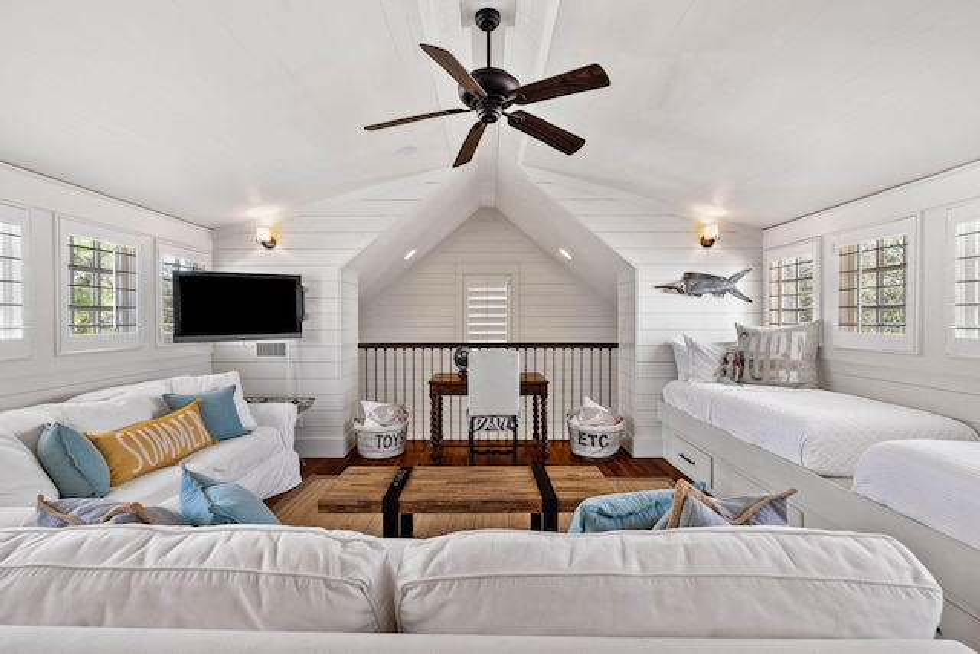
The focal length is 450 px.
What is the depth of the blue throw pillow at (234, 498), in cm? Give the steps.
Edges: (179, 512), (273, 513)
Real size ≈ 26.1 cm
Size in pixels = √((273 − 179)² + (513 − 512)²) = 94 px
Depth = focal length × real size ÷ size in pixels = 450 × 26.1 ÷ 94 = 124.9 cm
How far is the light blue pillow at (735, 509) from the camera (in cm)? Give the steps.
Edges: (655, 524), (788, 520)
Real size ≈ 33.9 cm
Size in pixels = √((788 − 655)² + (524 − 520)²) = 133 px
Depth = focal length × real size ÷ size in pixels = 450 × 33.9 ÷ 133 = 114.7 cm
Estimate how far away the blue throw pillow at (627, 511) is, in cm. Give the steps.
Edges: (572, 516), (670, 507)
Real size ≈ 27.5 cm
Size in pixels = √((670 − 572)² + (516 − 507)²) = 98 px
Depth = focal length × real size ÷ size in pixels = 450 × 27.5 ÷ 98 = 126.3 cm
